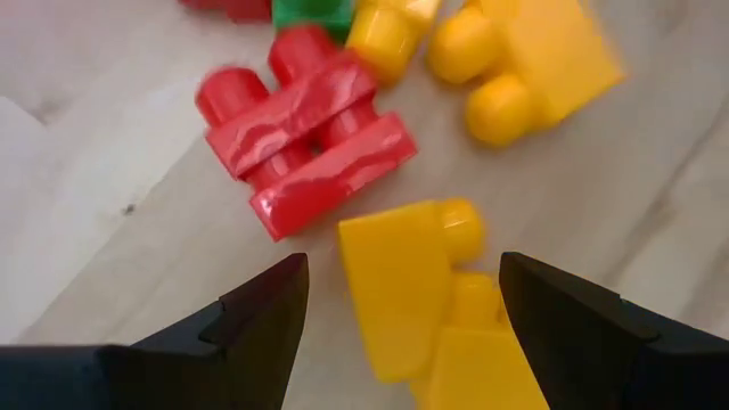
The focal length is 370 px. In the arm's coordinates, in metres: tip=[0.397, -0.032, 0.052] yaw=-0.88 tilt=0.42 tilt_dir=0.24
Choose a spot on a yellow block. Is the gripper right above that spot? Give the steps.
Yellow block: at (411, 284)
Where the gripper would land: (384, 263)
Error right in the picture ≈ 0.010 m
Error up in the picture ≈ -0.007 m
Picture right, in the arm's axes = (cos(yaw), sin(yaw)) = (cos(-0.88), sin(-0.88)) = (0.637, -0.771)
Picture up, in the arm's axes = (-sin(yaw), cos(yaw)) = (0.771, 0.637)
Move = error right * picture right + error up * picture up = 0.010 * (0.637, -0.771) + (-0.007) * (0.771, 0.637) = (0.001, -0.012) m
New position = tip + move = (0.397, -0.032) + (0.001, -0.012) = (0.398, -0.044) m
Length of the move = sqrt(0.001^2 + (-0.012)^2) = 0.012 m
Lined up (within 0.02 m)? 0.012 < 0.02, so yes
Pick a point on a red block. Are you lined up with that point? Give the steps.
Red block: at (303, 125)
Where the gripper would land: (384, 263)
Error right in the picture ≈ -0.029 m
Error up in the picture ≈ 0.048 m
Picture right, in the arm's axes = (cos(yaw), sin(yaw)) = (cos(-0.88), sin(-0.88)) = (0.637, -0.771)
Picture up, in the arm's axes = (-sin(yaw), cos(yaw)) = (0.771, 0.637)
Move = error right * picture right + error up * picture up = -0.029 * (0.637, -0.771) + 0.048 * (0.771, 0.637) = (0.019, 0.053) m
New position = tip + move = (0.397, -0.032) + (0.019, 0.053) = (0.416, 0.021) m
Length of the move = sqrt(0.019^2 + 0.053^2) = 0.056 m
Lined up (within 0.02 m)? 0.056 >= 0.02, so no
